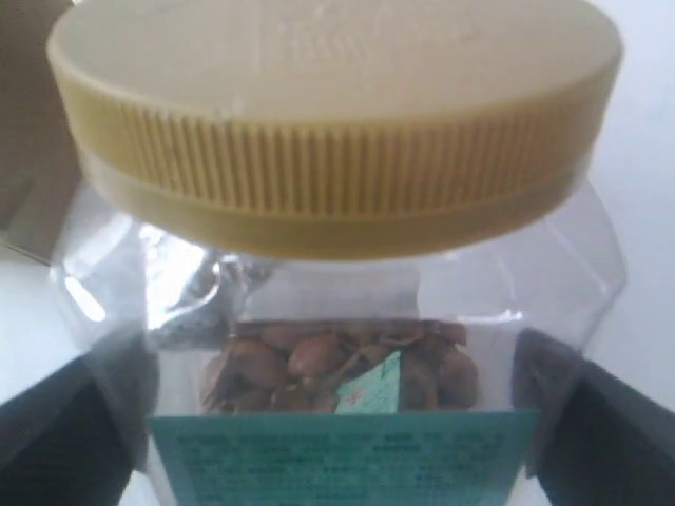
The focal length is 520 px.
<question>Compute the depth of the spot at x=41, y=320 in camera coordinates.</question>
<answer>Around 0.343 meters.</answer>
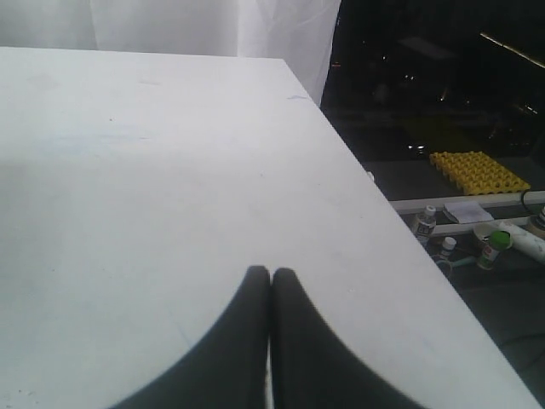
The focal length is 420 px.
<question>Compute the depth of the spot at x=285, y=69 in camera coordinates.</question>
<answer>Around 0.729 meters.</answer>
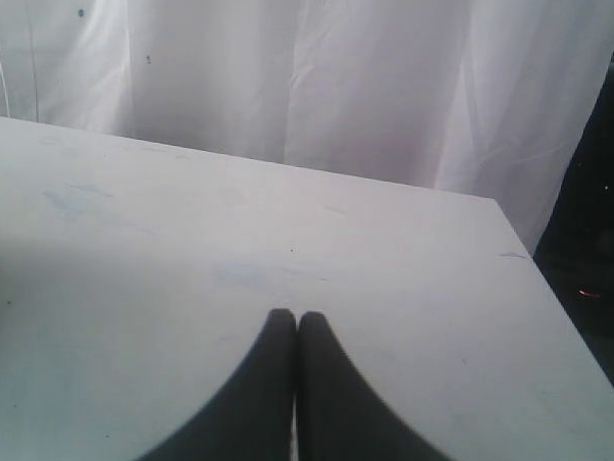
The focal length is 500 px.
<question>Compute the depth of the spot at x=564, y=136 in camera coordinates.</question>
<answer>Around 0.769 meters.</answer>
